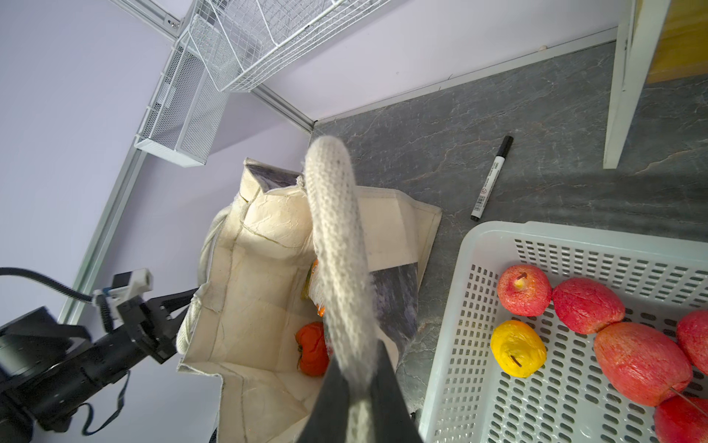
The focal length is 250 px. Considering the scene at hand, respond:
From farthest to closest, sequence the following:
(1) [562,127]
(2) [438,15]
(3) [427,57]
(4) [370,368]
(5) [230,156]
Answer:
(5) [230,156] → (3) [427,57] → (2) [438,15] → (1) [562,127] → (4) [370,368]

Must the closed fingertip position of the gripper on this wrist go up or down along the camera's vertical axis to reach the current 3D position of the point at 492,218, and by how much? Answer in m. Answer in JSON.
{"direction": "up", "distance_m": 0.043}

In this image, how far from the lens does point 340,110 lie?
2.504ft

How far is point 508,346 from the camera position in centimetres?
27.8

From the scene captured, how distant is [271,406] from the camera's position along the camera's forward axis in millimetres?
293

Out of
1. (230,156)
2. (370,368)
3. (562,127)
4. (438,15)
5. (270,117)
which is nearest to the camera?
(370,368)

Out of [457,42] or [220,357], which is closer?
[220,357]

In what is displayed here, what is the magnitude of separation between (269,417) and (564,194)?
0.452m

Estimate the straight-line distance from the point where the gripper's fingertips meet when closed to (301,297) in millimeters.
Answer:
390

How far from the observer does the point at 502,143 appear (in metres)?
0.401

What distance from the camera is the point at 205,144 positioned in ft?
1.726

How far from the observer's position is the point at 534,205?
0.356 meters

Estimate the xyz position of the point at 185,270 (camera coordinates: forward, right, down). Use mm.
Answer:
(649, -450, 140)

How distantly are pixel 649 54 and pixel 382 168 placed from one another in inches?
16.81

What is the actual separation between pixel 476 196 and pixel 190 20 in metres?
0.673

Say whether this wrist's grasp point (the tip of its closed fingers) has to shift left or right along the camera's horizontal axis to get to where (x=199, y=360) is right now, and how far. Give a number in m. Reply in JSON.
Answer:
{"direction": "left", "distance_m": 0.202}

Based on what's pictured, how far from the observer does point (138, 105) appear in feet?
1.851

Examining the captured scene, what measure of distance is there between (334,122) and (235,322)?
57.9 centimetres

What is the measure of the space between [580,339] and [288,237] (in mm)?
400

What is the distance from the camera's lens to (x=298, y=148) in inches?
34.48

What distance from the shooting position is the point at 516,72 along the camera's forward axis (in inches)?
16.79

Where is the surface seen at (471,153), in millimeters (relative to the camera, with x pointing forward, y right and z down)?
(441, 202, -99)

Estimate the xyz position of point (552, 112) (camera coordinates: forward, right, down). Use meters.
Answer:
(0.373, 0.293, -0.141)

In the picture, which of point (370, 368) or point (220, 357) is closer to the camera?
point (370, 368)

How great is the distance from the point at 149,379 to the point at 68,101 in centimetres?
60.2

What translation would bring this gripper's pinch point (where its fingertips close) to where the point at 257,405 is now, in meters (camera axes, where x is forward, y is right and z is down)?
(0.191, -0.114, 0.157)

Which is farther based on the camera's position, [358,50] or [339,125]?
[339,125]
